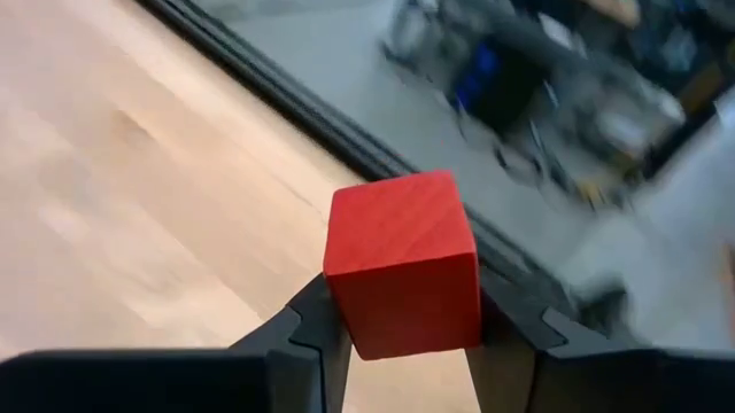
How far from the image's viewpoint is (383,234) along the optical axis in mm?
79

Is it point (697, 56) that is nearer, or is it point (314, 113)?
point (314, 113)

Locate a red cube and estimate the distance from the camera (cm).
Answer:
[403,264], 7.3 cm

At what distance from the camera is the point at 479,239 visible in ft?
1.08

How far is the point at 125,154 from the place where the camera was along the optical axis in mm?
279

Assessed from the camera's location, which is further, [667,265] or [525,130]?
[525,130]

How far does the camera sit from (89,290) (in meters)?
0.21

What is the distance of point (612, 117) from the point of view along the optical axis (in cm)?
243.7

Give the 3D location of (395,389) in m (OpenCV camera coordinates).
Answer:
(0.016, 0.116, 0.235)

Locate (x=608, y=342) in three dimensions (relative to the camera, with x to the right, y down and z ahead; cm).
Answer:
(3.9, 2.2, 6.1)

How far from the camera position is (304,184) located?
32.2 centimetres

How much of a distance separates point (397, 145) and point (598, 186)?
1.39 metres

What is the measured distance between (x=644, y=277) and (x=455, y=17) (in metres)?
1.90

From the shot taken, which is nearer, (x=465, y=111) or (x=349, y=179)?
(x=349, y=179)

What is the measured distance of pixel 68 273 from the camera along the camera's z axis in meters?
0.21

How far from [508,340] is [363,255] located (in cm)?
3.2

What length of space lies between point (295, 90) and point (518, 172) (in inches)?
77.76

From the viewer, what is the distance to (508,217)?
1819 millimetres
